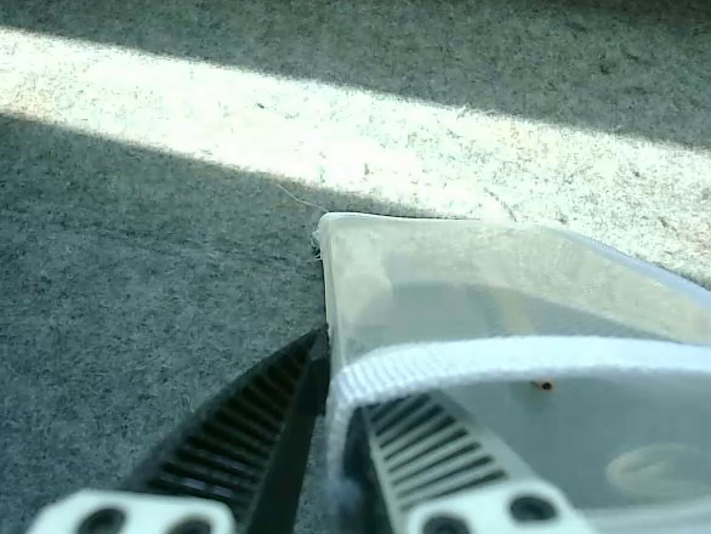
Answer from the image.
The surface at (648, 12) and the surface at (562, 426): which of them is farther from the lens? Answer: The surface at (648, 12) is deeper.
The surface at (522, 473) and the surface at (437, 221): which of them is farther from the lens? Answer: The surface at (437, 221) is deeper.
The surface at (259, 410) and the surface at (445, 120): which of them is farther from the lens? Answer: The surface at (445, 120) is deeper.
How far off is the surface at (161, 361) from whoever took this picture? Give it in m. No need to be exact. Answer: Estimated at 0.27 m.
